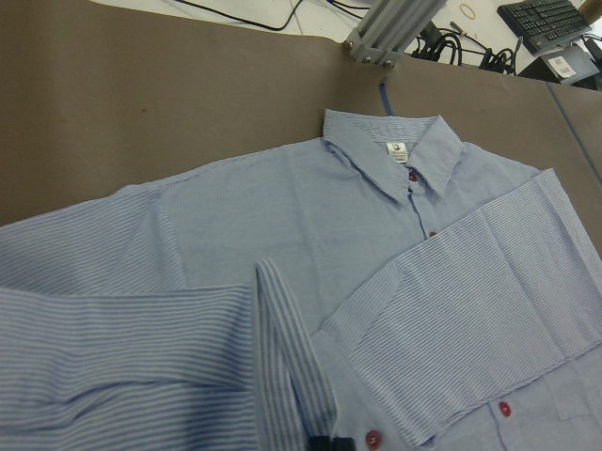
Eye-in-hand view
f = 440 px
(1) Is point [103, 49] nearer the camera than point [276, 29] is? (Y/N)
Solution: Y.
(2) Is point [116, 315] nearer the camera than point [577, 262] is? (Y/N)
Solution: Y.
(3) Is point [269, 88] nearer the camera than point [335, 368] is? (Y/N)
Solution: N.
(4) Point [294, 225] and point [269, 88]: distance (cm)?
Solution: 15.3 cm or so.
